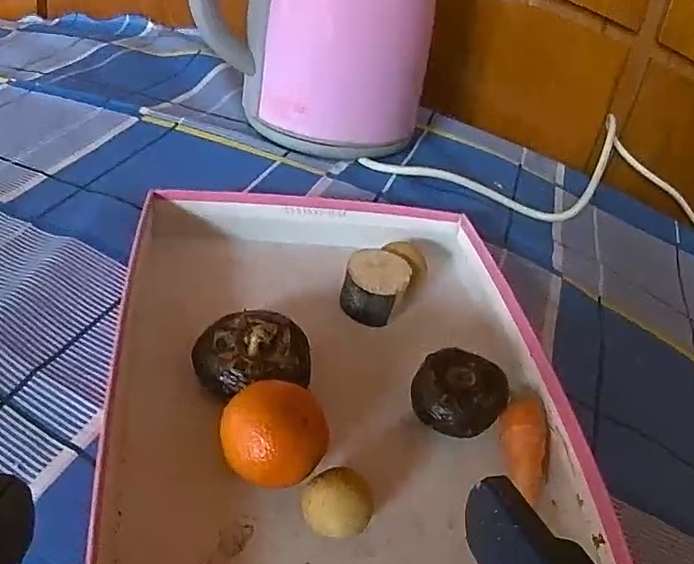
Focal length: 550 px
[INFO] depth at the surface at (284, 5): 35 centimeters
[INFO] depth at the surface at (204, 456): 20 centimeters
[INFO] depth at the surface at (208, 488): 19 centimeters
